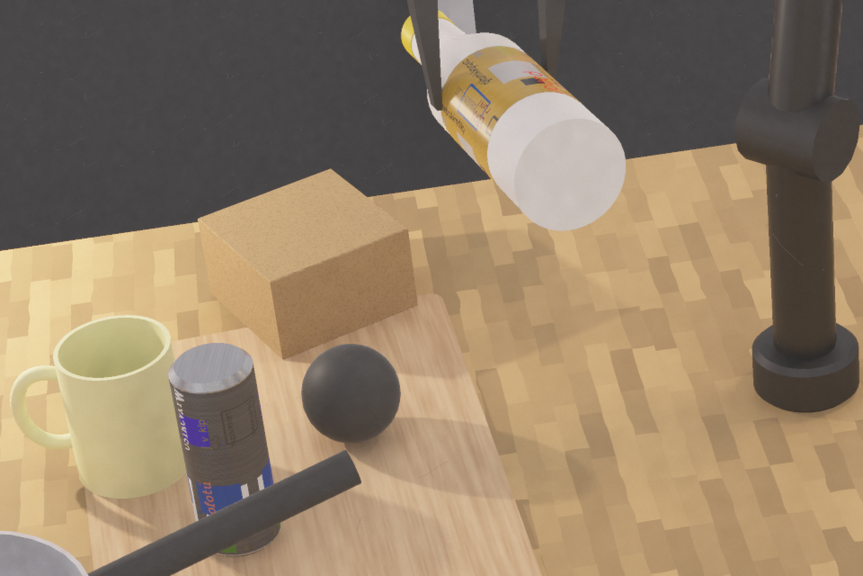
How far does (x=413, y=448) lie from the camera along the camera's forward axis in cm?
173.2

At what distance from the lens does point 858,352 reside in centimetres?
172.3

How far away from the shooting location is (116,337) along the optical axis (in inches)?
68.51

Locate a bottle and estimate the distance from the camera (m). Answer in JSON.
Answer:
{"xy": [524, 129], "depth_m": 1.292}

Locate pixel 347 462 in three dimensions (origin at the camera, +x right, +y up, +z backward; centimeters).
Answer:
(-4.9, -10.2, -151.3)

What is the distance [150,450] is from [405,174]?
2.110m

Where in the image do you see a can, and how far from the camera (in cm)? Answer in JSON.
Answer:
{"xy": [221, 433], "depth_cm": 159.6}

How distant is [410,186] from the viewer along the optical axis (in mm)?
3757

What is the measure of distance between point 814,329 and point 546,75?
423mm

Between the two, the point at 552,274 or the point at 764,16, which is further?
the point at 764,16

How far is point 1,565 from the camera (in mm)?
1550

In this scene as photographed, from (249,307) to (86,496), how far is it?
0.691 feet

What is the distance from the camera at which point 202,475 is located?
161.6 centimetres

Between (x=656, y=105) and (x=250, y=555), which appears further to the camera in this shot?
(x=656, y=105)

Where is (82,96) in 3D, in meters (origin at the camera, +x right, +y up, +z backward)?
(-0.555, 0.304, -4.117)

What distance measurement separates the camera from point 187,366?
159.9 cm

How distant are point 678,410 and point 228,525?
37.6 cm

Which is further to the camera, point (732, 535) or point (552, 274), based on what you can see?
point (552, 274)

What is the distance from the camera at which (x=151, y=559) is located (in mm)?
1493
